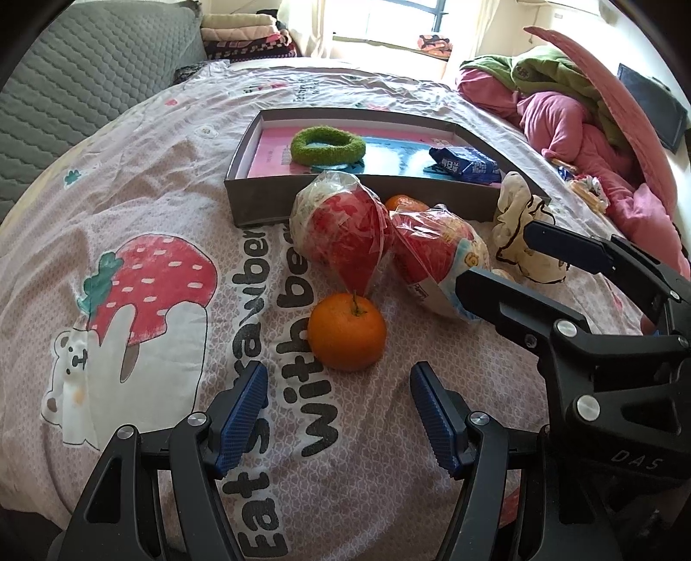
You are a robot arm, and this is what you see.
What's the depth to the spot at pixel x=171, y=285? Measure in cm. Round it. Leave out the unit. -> 14
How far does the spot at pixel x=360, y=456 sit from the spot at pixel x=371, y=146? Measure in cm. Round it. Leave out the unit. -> 31
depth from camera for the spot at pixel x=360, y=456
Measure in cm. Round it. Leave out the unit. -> 10
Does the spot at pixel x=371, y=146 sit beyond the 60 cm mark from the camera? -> nope
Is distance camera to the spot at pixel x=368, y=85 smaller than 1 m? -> yep
